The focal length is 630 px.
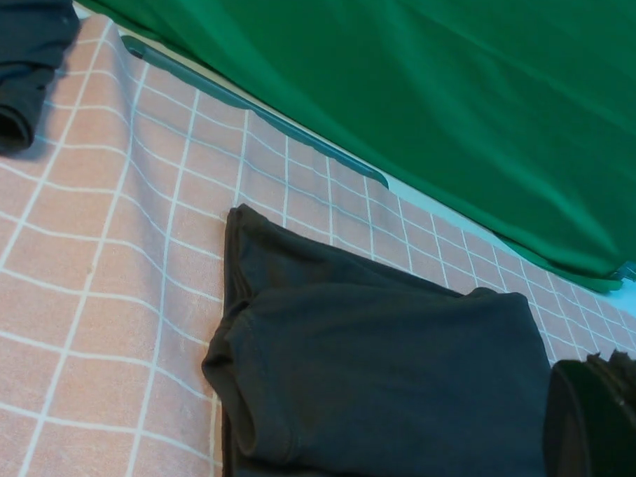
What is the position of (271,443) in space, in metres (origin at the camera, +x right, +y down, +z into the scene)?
(-0.026, 0.114, 0.354)

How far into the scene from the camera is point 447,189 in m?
0.718

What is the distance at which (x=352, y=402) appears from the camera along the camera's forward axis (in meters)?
0.413

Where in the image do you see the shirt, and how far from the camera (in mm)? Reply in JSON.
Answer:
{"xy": [373, 382], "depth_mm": 436}

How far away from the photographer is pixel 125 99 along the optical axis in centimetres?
50.3

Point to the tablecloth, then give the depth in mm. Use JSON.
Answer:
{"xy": [15, 270], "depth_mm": 374}

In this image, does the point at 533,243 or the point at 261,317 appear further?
the point at 533,243

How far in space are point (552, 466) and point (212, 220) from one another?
1.326 ft

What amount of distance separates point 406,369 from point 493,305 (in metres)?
0.140

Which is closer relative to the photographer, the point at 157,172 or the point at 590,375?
the point at 590,375

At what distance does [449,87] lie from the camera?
0.635 metres

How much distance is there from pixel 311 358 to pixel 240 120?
0.265 metres

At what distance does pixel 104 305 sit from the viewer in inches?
15.07

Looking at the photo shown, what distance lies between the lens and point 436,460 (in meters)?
0.432

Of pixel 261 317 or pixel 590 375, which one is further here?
pixel 261 317

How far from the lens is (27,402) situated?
33.1 centimetres

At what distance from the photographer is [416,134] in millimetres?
668

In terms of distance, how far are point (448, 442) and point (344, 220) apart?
0.226 meters

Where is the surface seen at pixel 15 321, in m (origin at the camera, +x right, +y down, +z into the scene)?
(-0.163, 0.045, 0.354)
